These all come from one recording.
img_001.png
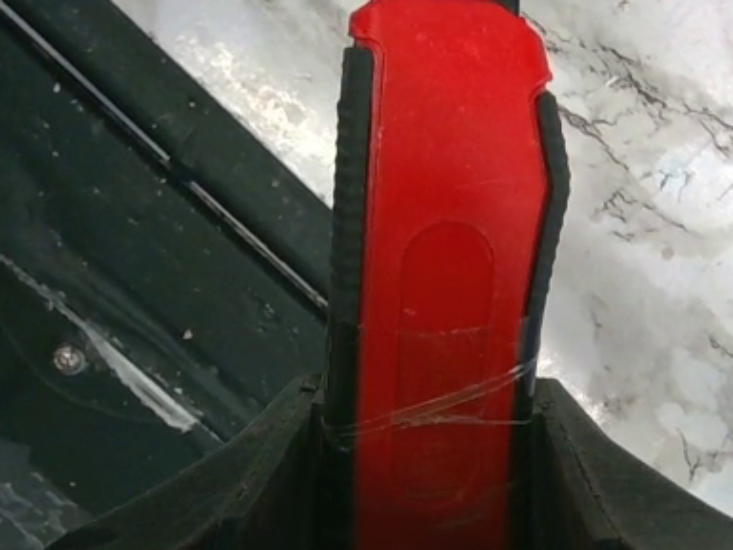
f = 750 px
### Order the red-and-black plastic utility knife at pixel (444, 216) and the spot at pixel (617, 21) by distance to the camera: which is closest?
The red-and-black plastic utility knife at pixel (444, 216) is closest.

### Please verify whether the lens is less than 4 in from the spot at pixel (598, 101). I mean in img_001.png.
No

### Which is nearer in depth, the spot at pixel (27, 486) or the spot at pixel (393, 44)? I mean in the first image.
Closer: the spot at pixel (393, 44)

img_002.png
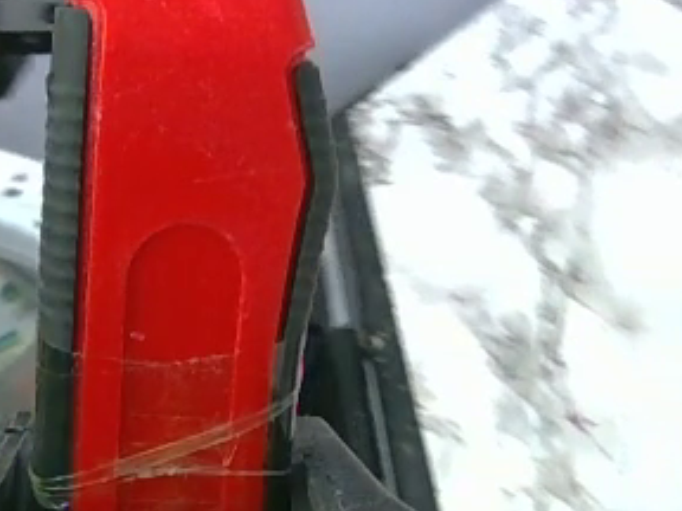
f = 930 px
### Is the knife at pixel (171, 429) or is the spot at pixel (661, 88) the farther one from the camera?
The spot at pixel (661, 88), it's more distant.

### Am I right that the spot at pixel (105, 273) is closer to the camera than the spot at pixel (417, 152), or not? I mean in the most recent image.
Yes

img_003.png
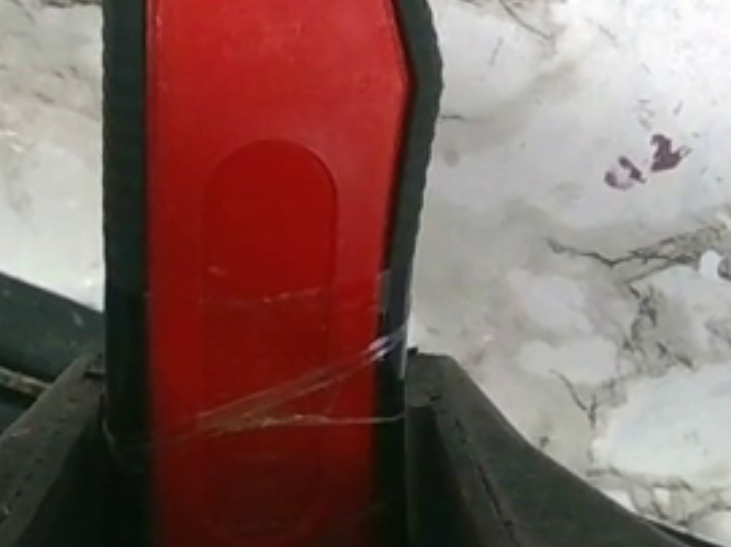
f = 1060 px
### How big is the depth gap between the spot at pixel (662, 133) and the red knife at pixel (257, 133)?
Close to 6.3 in.

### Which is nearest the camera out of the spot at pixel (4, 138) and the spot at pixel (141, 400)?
It's the spot at pixel (141, 400).

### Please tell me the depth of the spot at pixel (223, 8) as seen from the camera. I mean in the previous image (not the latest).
Somewhere near 3.8 in.

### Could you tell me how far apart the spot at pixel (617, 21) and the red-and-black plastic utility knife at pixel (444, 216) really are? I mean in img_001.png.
Roughly 6.1 in.

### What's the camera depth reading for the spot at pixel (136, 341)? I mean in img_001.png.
Somewhere near 11.1 in.

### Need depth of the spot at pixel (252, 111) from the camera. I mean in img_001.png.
The spot at pixel (252, 111) sits about 10.0 in away.

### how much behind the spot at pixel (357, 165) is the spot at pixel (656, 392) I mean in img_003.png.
Close to 7.2 in.

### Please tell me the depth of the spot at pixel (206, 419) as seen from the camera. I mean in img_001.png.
Roughly 11.2 in from the viewpoint.

